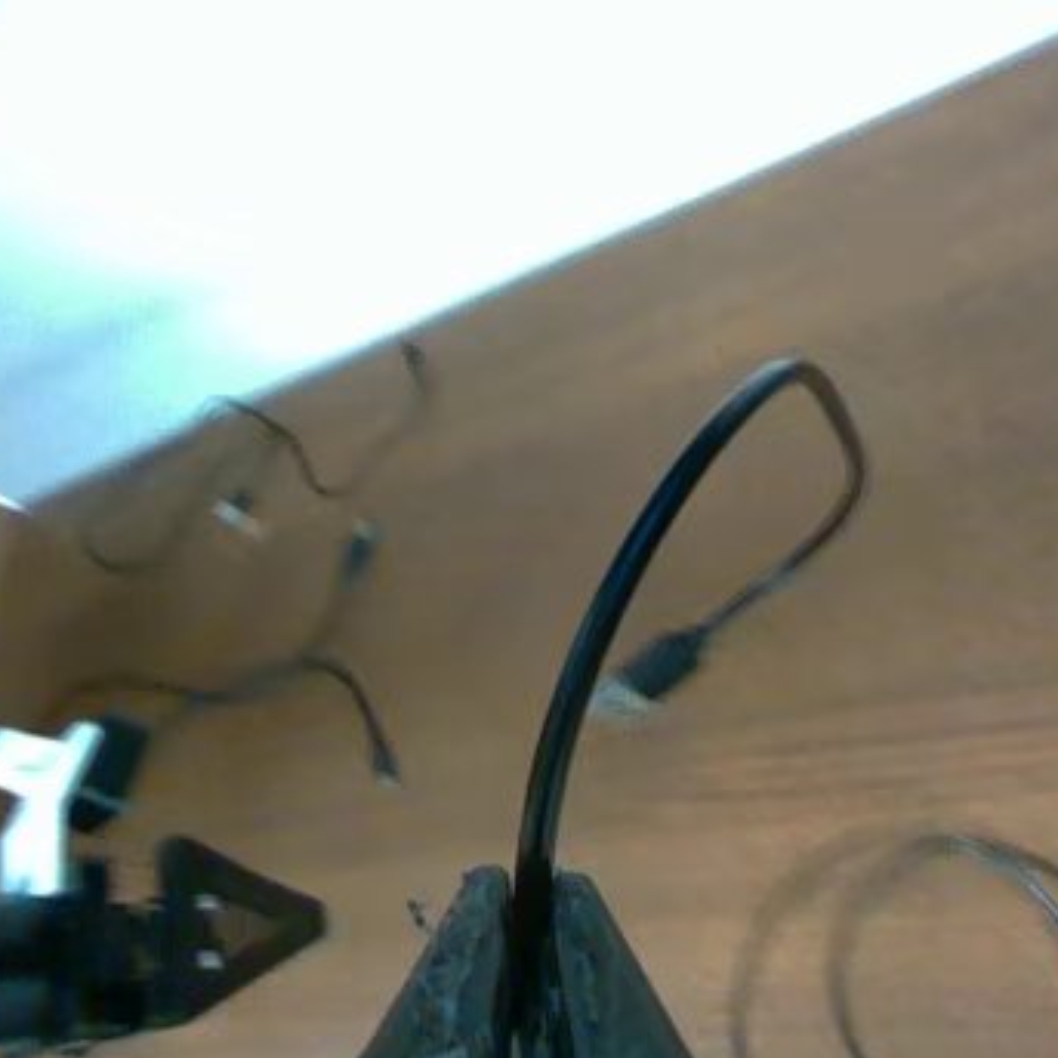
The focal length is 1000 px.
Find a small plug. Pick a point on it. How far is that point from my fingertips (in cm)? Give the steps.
Where the fingertips would meet: at (538, 920), depth: about 9.5 cm
Small plug: at (661, 664), depth: about 58.0 cm
Ahead = object depth - fingertip depth = 58.0 - 9.5 = 48.5 cm
Right of the fingertips: about 7.0 cm
Down from the fingertips: about 3.0 cm
Straight-line distance = sqrt(ahead^2 + right^2 + down^2) = sqrt(48.5^2 + 7.0^2 + 3.0^2) = 49.1 cm
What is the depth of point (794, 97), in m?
0.63
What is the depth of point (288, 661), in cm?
75.7
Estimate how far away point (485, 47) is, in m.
0.60
